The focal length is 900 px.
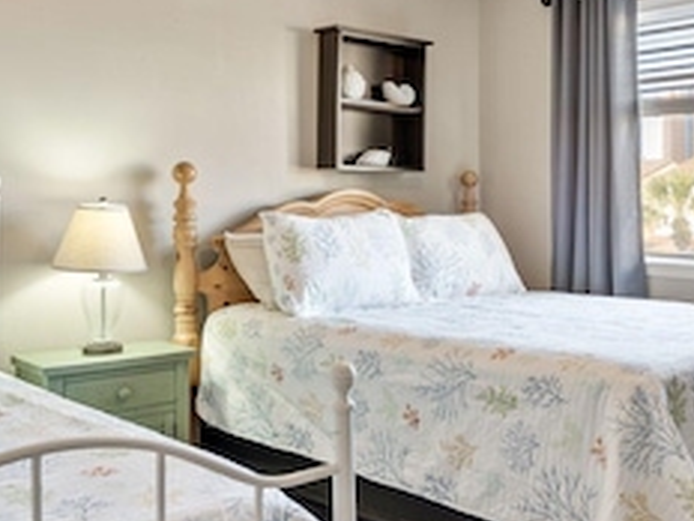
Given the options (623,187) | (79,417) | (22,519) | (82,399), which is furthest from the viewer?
(623,187)

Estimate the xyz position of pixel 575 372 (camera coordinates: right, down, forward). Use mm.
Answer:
(628, 305, 2401)

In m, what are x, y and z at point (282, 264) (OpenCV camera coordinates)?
(-0.22, 0.01, 3.50)

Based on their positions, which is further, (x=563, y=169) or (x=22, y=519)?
(x=563, y=169)

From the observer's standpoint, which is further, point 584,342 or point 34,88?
point 34,88

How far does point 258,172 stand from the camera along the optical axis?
4071 millimetres

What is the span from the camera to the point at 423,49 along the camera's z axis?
4501mm

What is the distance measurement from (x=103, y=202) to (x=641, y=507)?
7.68 ft

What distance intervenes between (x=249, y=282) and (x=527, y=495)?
164cm

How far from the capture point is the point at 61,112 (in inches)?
140

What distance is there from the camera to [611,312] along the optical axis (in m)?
3.33

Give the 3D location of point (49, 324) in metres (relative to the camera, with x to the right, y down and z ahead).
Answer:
(-1.04, 0.22, 3.59)

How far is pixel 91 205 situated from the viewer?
351 centimetres

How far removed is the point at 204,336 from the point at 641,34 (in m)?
2.37

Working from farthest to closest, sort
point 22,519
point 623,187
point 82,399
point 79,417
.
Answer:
point 623,187, point 82,399, point 79,417, point 22,519

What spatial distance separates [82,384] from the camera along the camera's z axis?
324cm

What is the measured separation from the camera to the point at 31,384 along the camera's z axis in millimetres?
3101

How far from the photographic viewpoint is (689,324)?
9.81ft

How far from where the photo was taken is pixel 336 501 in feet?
5.59

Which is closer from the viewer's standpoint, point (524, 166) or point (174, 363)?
point (174, 363)

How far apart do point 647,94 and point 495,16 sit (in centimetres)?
107

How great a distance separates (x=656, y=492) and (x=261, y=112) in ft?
8.24

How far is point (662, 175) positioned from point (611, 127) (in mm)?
355
